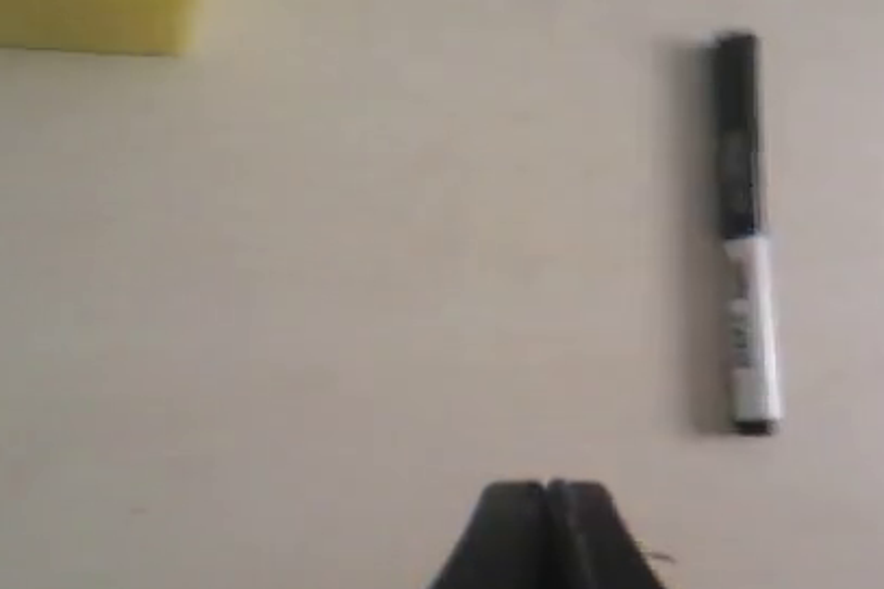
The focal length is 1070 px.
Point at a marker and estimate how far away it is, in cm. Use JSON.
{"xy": [756, 403], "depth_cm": 36.3}
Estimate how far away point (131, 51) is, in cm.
31.3
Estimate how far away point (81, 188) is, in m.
0.308
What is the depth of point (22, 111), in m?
0.305
